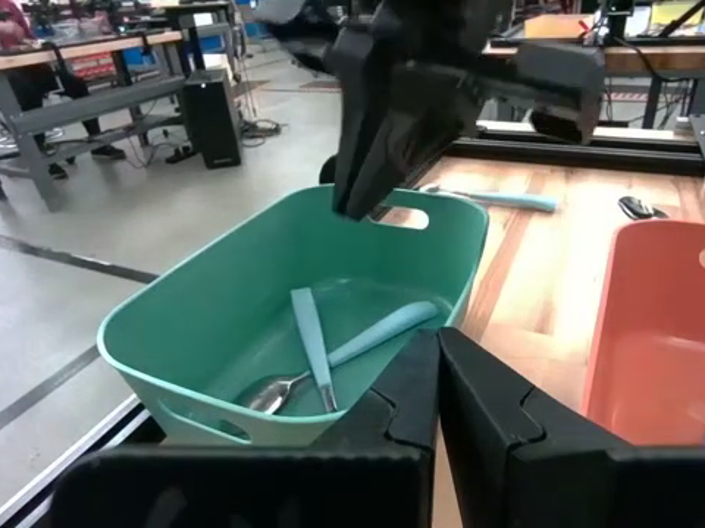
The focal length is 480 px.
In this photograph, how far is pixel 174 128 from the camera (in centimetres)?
393.3

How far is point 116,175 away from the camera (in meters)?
3.390

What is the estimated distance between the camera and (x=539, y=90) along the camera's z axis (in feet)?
0.642

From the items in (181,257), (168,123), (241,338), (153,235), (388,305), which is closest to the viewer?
(241,338)

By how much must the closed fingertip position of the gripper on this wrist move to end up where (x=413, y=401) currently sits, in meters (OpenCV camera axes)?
(-0.011, 0.000, -0.039)

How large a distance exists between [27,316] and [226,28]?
3804mm

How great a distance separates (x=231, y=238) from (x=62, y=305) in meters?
2.051

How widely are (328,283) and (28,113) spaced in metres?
3.103

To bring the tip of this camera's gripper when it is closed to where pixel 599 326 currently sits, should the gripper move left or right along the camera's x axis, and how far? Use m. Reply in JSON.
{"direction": "right", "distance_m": 0.081}

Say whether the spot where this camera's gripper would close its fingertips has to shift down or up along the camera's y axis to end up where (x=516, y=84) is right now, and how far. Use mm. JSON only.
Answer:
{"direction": "up", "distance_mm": 99}

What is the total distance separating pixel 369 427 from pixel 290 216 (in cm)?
28.9

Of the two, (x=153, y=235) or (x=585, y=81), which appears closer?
(x=585, y=81)

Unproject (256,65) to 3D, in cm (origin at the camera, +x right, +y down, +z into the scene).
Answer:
(-120.2, -251.7, 616.4)

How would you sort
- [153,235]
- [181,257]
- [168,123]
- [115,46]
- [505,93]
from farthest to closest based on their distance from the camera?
1. [168,123]
2. [115,46]
3. [153,235]
4. [181,257]
5. [505,93]

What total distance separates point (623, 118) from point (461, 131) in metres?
3.437

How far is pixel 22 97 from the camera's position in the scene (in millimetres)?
2872

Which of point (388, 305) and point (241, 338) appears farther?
point (388, 305)

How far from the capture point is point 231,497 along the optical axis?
3.6 cm

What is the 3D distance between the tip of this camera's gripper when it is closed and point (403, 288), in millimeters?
248

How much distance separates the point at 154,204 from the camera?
2860 mm

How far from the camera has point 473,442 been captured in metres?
0.074

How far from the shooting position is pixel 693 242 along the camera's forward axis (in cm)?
25.1

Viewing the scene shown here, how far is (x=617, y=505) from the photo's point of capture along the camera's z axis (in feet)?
0.117

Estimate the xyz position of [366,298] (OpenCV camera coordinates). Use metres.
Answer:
(0.011, 0.026, 0.356)

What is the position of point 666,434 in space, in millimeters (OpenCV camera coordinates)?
(158, 86, 223)

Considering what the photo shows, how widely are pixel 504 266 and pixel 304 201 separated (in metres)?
0.169

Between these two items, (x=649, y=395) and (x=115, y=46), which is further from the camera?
(x=115, y=46)
